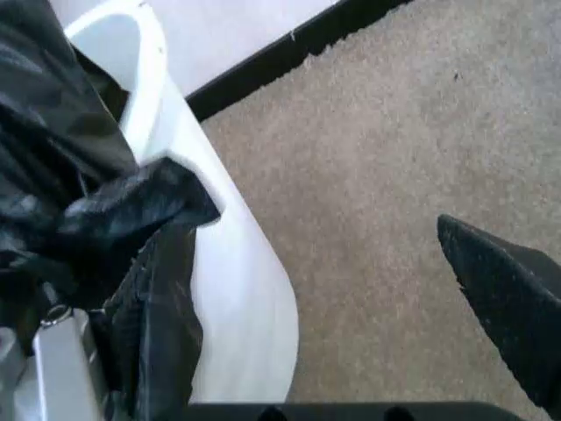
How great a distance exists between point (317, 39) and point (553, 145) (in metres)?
0.350

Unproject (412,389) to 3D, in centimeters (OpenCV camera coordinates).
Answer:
(13.0, 12.8, 27.2)

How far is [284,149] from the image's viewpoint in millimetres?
468

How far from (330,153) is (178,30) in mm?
305

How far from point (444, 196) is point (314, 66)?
290 mm

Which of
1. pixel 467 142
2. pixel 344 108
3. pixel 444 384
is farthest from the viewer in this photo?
pixel 344 108

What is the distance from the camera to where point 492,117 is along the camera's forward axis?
1.115 ft

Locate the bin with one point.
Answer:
(219, 289)

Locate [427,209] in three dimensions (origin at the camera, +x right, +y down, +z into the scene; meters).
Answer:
(0.175, -0.004, 0.332)

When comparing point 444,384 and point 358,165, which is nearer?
point 444,384

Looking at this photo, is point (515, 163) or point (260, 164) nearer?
point (515, 163)

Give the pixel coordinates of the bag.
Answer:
(114, 219)

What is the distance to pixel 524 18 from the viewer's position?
36.9cm

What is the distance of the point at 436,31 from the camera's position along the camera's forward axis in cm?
42.4

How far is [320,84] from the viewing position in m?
0.488

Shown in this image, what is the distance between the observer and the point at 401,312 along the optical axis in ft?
0.990

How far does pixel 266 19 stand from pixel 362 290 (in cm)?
37.0

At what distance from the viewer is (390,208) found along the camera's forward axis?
352mm

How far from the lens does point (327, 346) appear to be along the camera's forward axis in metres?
0.321
